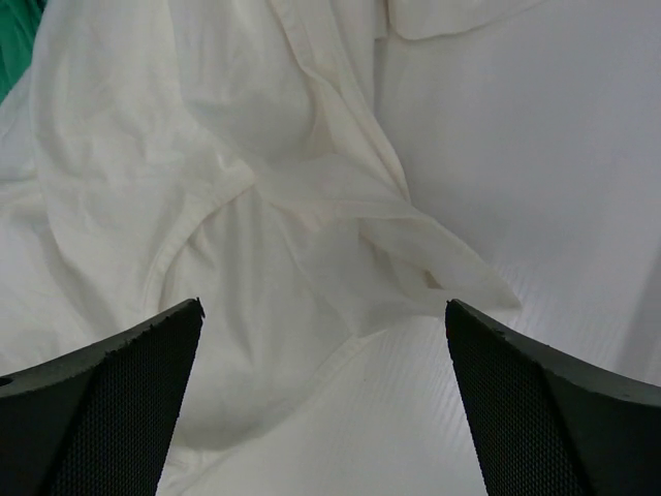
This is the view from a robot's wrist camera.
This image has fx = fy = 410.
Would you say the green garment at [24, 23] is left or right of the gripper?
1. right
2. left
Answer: 2.
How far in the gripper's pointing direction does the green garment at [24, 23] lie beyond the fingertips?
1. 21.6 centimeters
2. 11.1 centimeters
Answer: 1.
